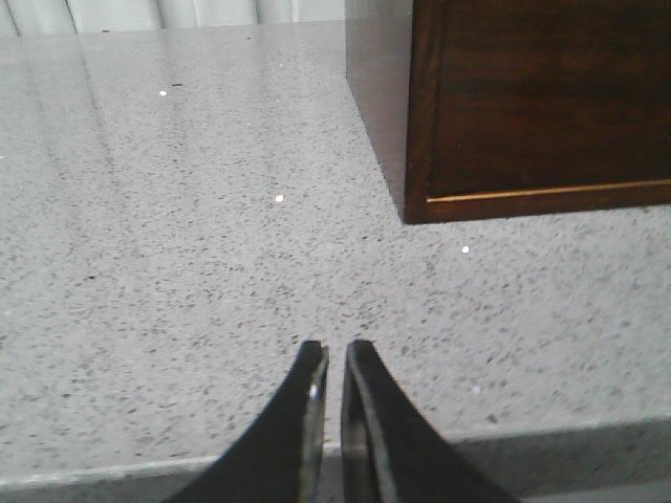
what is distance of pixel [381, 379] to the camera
9.3 centimetres

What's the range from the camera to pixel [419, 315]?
20.3 centimetres

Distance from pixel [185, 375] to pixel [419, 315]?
9.0 centimetres

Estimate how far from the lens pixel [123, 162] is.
32.8 centimetres

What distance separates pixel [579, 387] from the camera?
17.3 centimetres

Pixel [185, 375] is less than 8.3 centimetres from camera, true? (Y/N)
N

